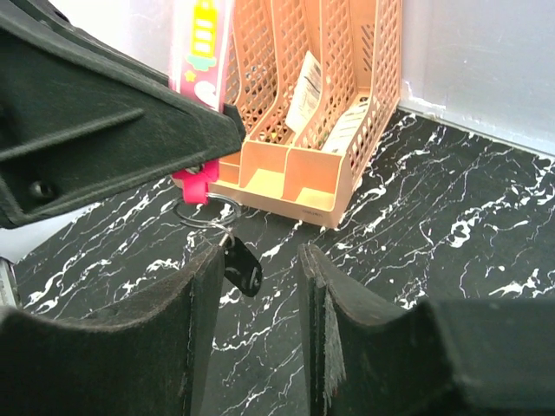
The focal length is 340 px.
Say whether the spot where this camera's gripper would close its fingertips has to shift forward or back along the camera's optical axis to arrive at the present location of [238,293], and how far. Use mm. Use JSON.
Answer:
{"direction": "forward", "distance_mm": 319}

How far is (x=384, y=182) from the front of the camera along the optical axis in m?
0.52

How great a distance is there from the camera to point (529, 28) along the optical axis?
42.3 centimetres

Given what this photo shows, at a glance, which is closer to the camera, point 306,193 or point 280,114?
point 306,193

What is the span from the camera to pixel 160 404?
7.1cm

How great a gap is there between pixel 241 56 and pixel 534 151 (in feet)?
1.59

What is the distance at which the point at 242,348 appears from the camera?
1.372 feet

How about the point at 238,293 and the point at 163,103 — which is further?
the point at 238,293

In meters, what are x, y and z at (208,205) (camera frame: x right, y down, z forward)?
(-0.120, -0.009, 0.592)

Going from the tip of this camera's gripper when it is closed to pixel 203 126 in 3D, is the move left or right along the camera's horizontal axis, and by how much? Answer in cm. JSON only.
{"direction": "left", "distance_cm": 1.9}

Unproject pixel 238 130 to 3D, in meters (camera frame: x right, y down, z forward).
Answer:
(-0.015, -0.031, 0.132)

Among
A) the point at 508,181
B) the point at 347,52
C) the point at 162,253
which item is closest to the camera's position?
the point at 508,181

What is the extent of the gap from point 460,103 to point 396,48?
0.14 m

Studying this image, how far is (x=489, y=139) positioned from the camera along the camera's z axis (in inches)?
20.45

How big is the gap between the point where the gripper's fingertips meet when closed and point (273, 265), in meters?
0.34

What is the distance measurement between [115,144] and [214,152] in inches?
1.37

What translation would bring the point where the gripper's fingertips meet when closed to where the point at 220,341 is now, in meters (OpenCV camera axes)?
(-0.065, 0.148, 0.283)

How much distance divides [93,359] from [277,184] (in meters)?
0.51

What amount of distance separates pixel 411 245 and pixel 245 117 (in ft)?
1.25

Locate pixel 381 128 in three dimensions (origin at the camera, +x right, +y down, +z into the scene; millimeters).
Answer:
(178, -141, 582)

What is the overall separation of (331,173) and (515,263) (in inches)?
9.90

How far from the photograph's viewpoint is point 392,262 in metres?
0.44

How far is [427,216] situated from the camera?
466 millimetres

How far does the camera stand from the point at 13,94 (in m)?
0.11

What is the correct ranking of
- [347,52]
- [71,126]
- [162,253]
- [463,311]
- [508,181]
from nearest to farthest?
[463,311], [71,126], [508,181], [162,253], [347,52]

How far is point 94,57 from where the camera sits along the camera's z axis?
10.8 centimetres

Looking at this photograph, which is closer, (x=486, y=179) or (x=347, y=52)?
(x=486, y=179)
